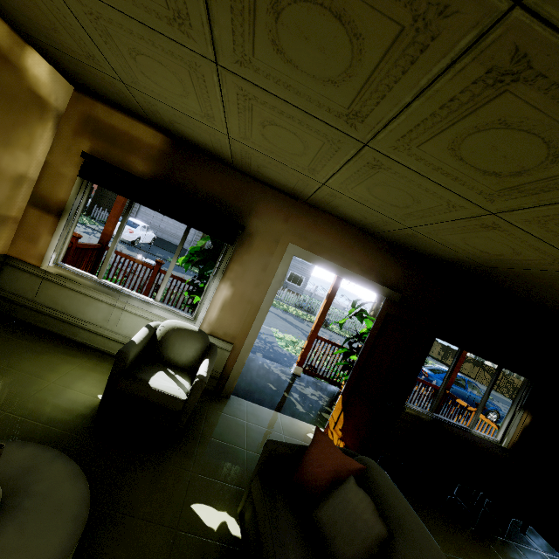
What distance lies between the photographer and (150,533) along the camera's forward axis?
178 cm

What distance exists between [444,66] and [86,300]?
3979 mm

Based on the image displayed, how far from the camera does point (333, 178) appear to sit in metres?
2.50

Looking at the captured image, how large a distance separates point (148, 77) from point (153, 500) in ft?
10.3

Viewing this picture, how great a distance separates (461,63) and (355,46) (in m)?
0.40

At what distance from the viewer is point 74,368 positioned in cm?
300

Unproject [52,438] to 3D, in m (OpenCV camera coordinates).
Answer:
(-1.72, 1.20, 2.12)

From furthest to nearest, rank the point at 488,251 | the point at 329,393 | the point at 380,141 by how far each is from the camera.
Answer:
the point at 329,393 → the point at 488,251 → the point at 380,141

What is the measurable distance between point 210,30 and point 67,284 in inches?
129

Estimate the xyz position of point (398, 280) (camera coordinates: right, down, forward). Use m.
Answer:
(1.66, 0.02, 3.89)

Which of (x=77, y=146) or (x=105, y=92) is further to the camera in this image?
(x=77, y=146)

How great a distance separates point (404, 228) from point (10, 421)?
3819mm

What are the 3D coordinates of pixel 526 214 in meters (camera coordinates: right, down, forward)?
(1.53, -0.40, 1.73)

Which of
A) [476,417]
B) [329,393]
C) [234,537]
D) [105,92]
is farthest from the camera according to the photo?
[329,393]

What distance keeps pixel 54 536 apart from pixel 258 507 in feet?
3.58

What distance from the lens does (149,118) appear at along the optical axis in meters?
3.11

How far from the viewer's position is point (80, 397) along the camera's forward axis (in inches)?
103

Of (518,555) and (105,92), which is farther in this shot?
(518,555)

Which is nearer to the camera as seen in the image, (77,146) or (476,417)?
(77,146)

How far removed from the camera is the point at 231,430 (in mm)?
3131

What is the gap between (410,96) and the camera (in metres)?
1.24

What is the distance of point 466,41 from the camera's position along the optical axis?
92cm

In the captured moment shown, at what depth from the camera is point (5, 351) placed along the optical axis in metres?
2.79
